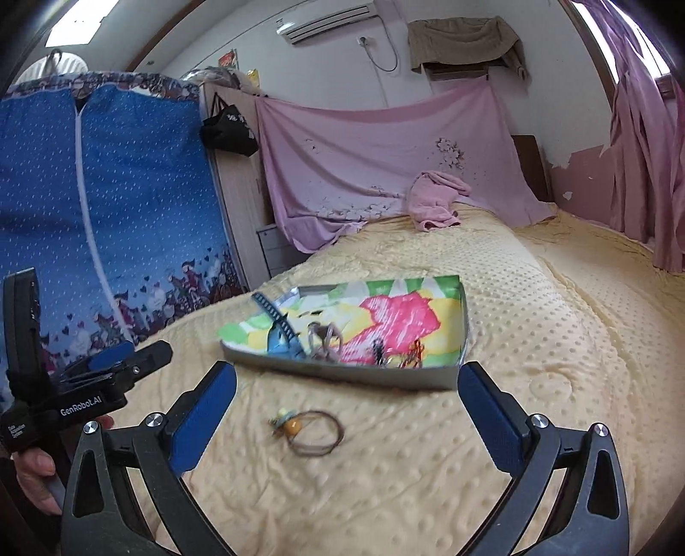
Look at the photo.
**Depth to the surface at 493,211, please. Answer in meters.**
That's 1.157 m.

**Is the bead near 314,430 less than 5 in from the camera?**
no

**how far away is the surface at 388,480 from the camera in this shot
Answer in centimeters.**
Looks like 16.1 cm.

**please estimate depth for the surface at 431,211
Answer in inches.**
About 43.6 in.

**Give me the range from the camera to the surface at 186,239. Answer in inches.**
Roughly 40.4 in.

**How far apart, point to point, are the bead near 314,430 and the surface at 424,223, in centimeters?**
About 100.6 cm.

